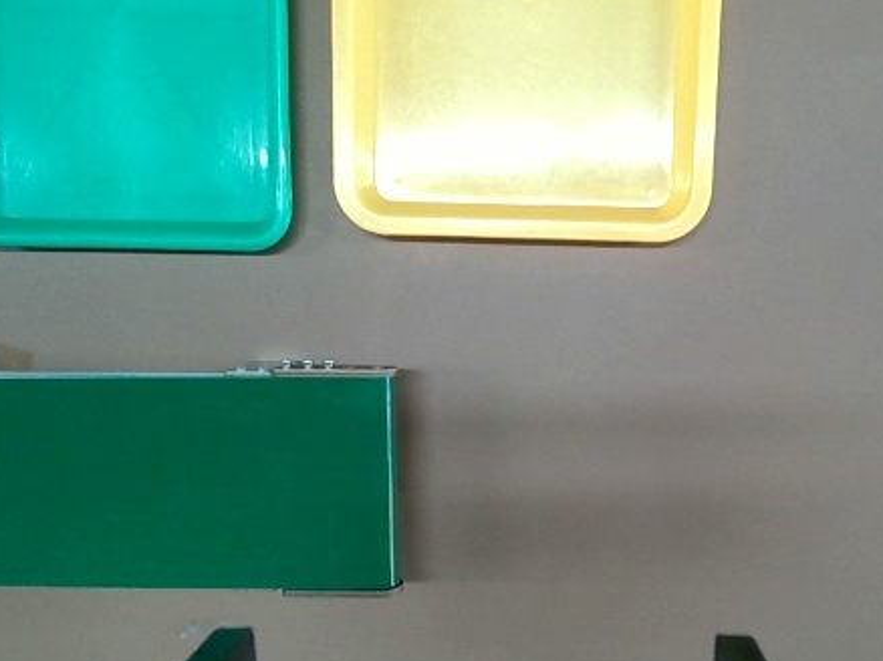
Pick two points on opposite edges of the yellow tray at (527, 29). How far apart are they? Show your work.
True size ≈ 26.4 cm
Edge pixels: (333, 62), (716, 62)
Apparent size = 716 - 333 = 383 px
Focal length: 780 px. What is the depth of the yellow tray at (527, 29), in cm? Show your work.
Depth = focal length · true size / apparent size = 780 · 26.4 / 383 = 53.8 cm
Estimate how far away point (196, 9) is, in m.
0.553
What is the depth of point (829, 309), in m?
0.583
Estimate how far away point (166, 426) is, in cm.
52.6
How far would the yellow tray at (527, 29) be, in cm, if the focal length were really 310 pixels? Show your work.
Depth = focal length · true size / apparent size = 310 · 26.4 / 383 = 21.4 cm
